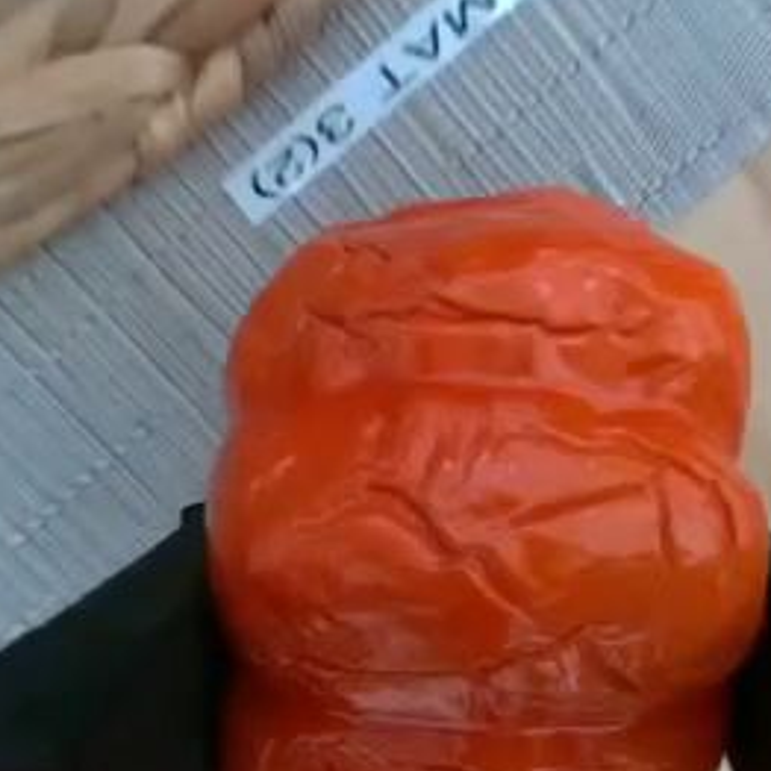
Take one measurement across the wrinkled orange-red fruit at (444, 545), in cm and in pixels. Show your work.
Actual size ≈ 4.9 cm
Opposite edges: (207, 545), (769, 545)
Apparent size = 769 − 207 = 562 px
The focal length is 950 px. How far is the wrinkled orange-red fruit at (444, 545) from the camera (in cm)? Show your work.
Distance from the camera = focal length × actual size / apparent size = 950 × 4.9 / 562 = 8.3 cm
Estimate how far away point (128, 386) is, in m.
0.161
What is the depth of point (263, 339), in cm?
9.4
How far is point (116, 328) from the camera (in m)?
0.159
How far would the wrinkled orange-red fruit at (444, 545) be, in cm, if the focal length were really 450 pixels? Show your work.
Distance from the camera = focal length × actual size / apparent size = 450 × 4.9 / 562 = 3.9 cm
